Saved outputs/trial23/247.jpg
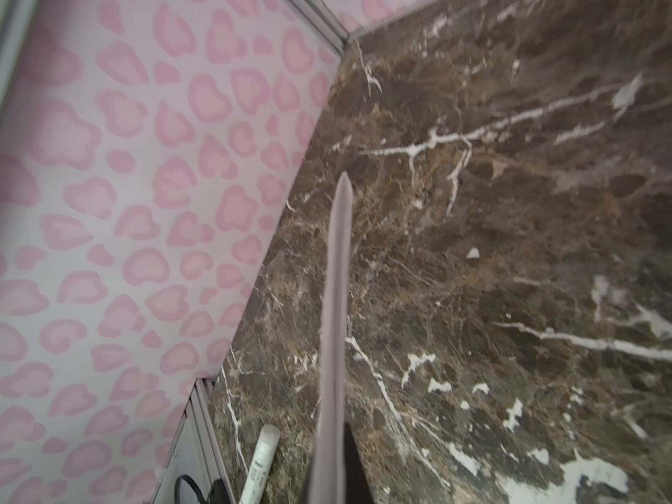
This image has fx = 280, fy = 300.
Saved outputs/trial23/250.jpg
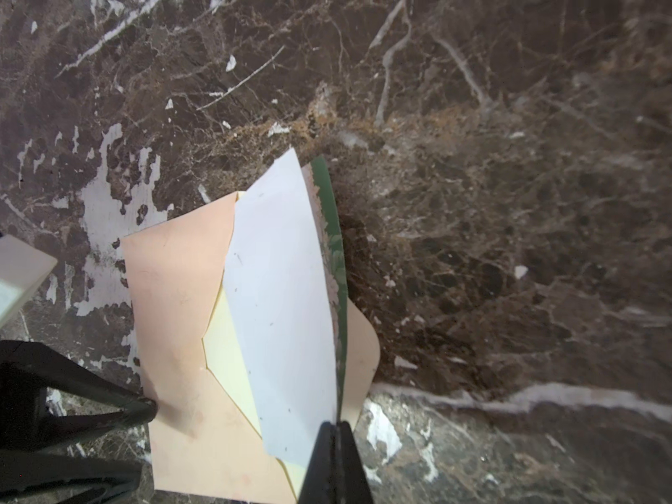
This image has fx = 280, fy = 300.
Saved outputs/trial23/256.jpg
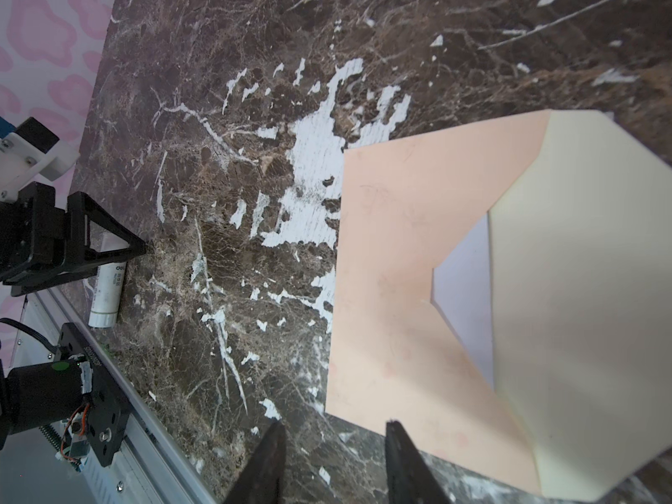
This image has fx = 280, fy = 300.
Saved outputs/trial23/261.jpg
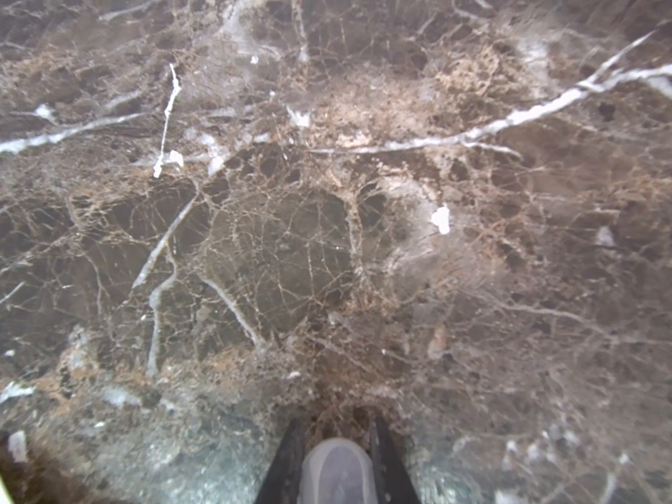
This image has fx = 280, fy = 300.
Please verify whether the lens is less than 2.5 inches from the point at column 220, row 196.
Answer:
No.
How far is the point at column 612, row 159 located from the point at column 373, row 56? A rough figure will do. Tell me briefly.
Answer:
Approximately 5 inches.
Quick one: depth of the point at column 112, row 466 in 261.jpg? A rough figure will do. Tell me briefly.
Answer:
Approximately 4 inches.
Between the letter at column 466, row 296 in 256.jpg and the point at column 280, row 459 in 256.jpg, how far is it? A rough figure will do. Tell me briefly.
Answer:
About 4 inches.
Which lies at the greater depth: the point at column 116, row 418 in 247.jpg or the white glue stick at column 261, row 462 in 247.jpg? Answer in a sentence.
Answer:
It would be the point at column 116, row 418 in 247.jpg.
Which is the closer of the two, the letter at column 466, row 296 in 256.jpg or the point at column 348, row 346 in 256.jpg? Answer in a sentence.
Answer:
It's the letter at column 466, row 296 in 256.jpg.
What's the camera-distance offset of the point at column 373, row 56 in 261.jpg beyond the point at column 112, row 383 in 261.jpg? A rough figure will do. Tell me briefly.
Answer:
Approximately 1 inch.
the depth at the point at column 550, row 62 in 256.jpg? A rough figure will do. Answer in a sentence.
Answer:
I'd say 5 inches.
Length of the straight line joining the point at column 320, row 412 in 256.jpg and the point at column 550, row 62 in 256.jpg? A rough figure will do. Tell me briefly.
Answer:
Close to 9 inches.
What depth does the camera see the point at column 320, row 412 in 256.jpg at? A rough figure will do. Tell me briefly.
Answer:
Maybe 7 inches.
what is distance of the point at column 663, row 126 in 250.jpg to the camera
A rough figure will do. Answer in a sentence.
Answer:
It's about 4 inches away.
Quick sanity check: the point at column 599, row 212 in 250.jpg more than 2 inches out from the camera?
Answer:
Yes.
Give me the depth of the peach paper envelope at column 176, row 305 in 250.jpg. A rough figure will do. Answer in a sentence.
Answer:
I'd estimate 7 inches.
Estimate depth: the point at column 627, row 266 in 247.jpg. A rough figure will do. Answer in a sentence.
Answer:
The point at column 627, row 266 in 247.jpg sits about 7 inches away.
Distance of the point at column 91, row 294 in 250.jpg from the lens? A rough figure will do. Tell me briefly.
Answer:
Depth: 8 inches.
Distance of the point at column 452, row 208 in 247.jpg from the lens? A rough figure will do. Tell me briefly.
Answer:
Roughly 11 inches.
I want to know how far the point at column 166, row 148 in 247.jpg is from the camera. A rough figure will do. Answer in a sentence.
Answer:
It's about 19 inches away.
